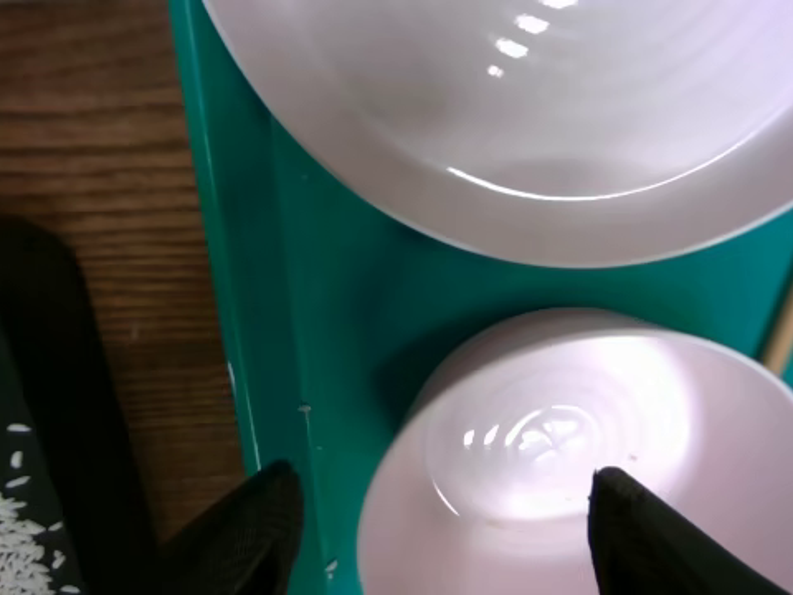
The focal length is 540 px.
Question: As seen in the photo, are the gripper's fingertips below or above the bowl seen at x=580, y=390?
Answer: The gripper's fingertips appear below the bowl seen at x=580, y=390 in the photo.

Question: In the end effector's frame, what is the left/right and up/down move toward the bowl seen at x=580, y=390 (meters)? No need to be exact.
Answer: The in-plane displacement from the gripper axis to the bowl seen at x=580, y=390 amounts to 0.04 metres to the right and 0.03 metres down.

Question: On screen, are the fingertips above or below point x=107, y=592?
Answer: In the picture, the fingertips are above point x=107, y=592.

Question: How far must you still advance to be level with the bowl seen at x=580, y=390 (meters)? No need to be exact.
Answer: The approach-axis offset between the TCP and the bowl seen at x=580, y=390 is 0.07 metres.

